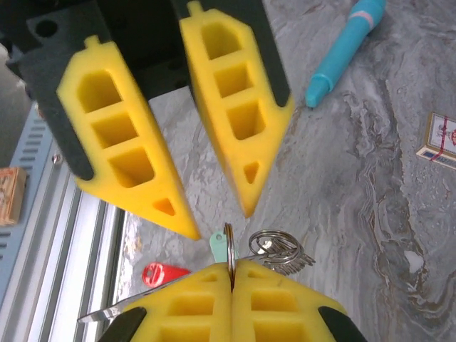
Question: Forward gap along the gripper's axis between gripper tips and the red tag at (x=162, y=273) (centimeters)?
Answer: It's 12.6 cm.

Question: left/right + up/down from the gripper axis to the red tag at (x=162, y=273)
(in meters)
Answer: You'd move 0.063 m to the left and 0.127 m down.

